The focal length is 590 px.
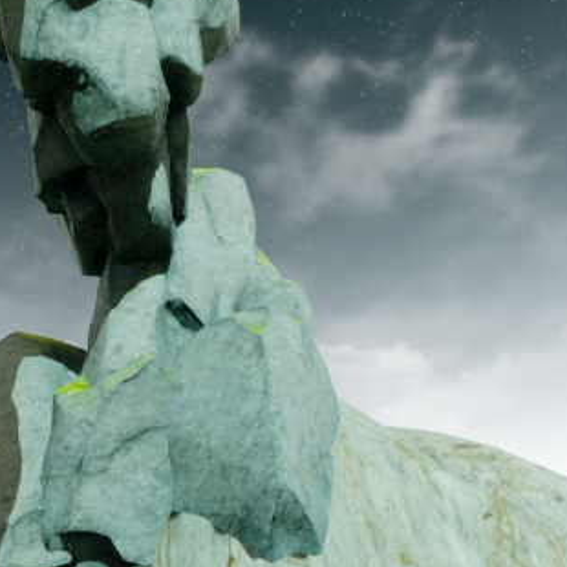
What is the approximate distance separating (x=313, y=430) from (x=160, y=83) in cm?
905

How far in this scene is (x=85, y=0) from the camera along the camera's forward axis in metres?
14.3

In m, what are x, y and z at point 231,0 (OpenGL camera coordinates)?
(-1.45, 7.75, -18.65)

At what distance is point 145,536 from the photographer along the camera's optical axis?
13800mm

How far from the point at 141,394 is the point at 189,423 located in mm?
1377

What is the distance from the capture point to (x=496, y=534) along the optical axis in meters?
14.5

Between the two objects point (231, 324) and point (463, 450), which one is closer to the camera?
point (231, 324)

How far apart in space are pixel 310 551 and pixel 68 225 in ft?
36.9

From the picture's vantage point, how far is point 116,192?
50.4ft

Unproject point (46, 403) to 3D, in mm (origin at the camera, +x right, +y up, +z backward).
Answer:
(-6181, -3219, -15154)

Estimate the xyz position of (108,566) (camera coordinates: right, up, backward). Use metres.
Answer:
(-4.46, -7.20, -13.91)

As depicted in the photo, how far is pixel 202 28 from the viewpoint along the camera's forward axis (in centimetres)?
1762

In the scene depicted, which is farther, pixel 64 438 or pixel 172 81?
pixel 172 81

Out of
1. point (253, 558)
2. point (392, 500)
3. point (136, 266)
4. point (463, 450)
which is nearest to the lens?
point (253, 558)

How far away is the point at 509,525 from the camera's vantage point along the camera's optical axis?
48.2 feet

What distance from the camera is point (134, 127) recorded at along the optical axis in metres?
14.2

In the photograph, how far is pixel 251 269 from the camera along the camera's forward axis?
18.1 meters

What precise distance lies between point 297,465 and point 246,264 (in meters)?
6.68

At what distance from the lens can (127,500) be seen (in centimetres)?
1377

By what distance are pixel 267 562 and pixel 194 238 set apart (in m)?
8.99

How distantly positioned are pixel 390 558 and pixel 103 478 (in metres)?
7.39

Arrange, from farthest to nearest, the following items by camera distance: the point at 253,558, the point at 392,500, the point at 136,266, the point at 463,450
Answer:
the point at 463,450 → the point at 136,266 → the point at 392,500 → the point at 253,558

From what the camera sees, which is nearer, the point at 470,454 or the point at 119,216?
the point at 119,216
